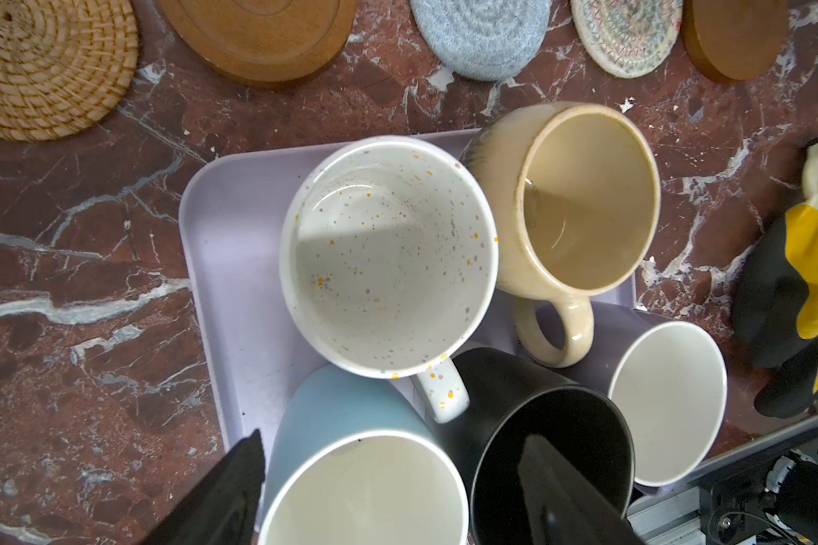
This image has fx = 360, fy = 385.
what's the side-to-side gap from the fingers to the tray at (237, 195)
Give it in centimeters. Leave out the unit. Use signs: + is right. -> -8.8
Side of the amber coaster at (258, 0) with respect to the end effector: left or right? -> left
Which horizontal and vertical shift centers the end effector on the rattan coaster at (11, 26) in centimeters? Leave out the unit. Positive means right and up. -> [-18.5, 10.3]
fingertips to the tray, forward component along the approach axis only in centimeters? Leave out the unit. -> 14.1
In 3D, how far are the fingertips from the white mug at (388, 255) in centimeters? Leave out the unit. -> 14.8
